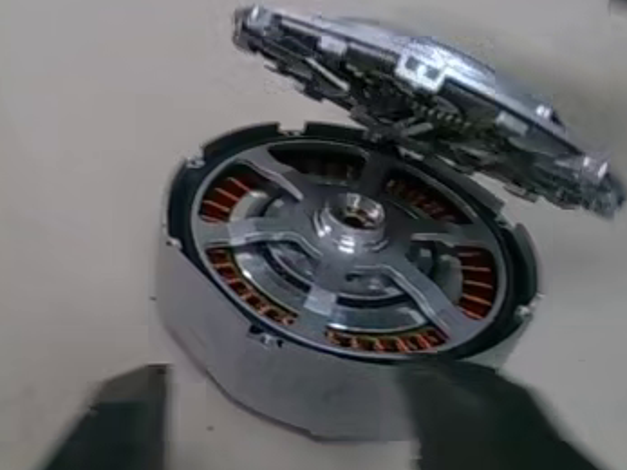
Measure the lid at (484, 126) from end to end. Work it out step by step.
True span ≈ 8.8 cm
Edges: (239, 10), (626, 193)
Apparent span = √((626 - 239)² + (193 - 10)²) = 428 px
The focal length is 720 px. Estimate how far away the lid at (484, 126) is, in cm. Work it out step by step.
Depth = focal length · true span / apparent span = 720 · 8.8 / 428 = 14.8 cm
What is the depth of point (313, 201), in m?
0.165
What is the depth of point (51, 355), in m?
0.154
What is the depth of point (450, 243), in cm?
16.3
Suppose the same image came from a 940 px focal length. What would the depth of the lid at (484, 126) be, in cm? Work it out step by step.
Depth = focal length · true span / apparent span = 940 · 8.8 / 428 = 19.3 cm
